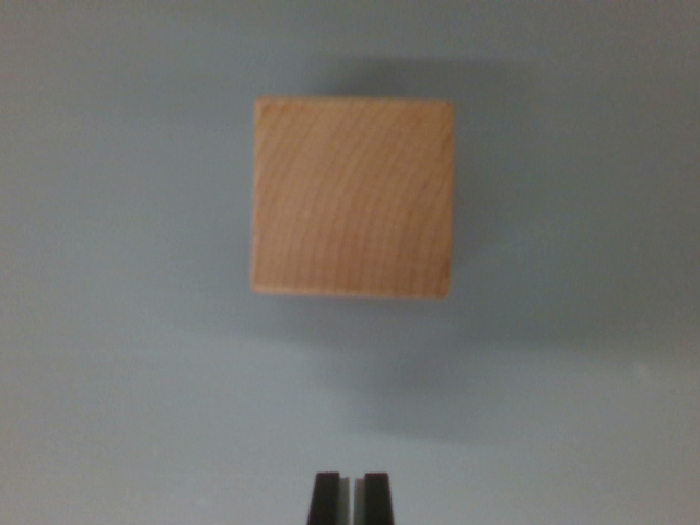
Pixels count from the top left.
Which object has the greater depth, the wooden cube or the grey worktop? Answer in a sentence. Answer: It would be the grey worktop.
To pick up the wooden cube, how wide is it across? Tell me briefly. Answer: Around 0.044m across.
